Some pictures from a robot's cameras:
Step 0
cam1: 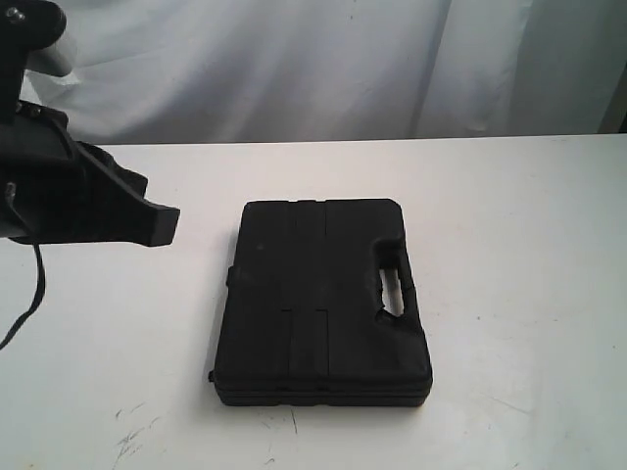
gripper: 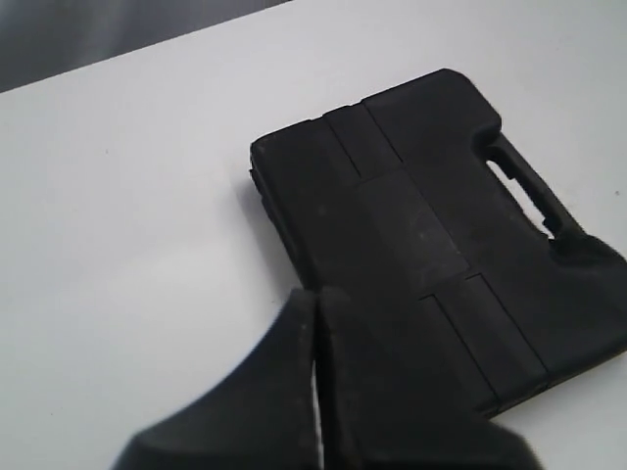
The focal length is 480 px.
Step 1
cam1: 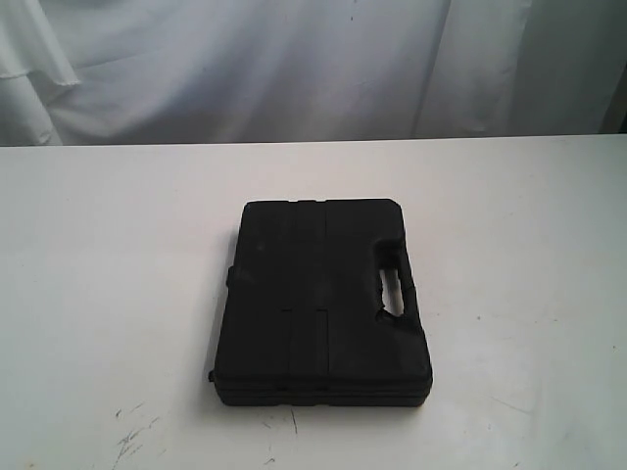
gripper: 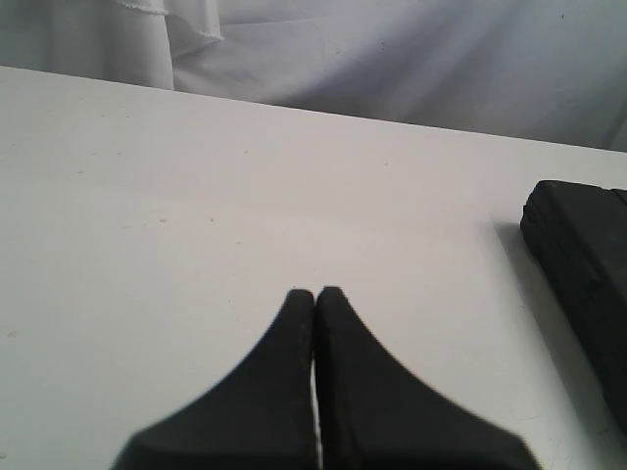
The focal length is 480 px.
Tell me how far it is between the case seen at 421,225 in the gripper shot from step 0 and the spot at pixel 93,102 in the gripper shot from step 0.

around 14.9 inches

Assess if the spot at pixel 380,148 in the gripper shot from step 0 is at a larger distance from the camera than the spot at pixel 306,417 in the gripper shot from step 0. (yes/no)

yes

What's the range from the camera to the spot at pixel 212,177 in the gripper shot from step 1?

around 19.5 inches

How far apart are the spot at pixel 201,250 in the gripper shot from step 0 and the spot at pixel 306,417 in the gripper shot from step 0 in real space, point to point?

around 14.8 inches

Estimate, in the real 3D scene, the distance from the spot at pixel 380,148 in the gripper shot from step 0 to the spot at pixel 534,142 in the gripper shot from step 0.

around 6.5 inches

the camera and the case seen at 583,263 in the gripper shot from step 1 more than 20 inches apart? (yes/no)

no

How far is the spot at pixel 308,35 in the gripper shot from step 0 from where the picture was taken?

around 21.5 inches

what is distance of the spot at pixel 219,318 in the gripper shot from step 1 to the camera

around 13.6 inches

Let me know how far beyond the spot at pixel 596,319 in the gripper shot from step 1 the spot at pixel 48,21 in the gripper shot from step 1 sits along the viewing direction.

around 18.4 inches

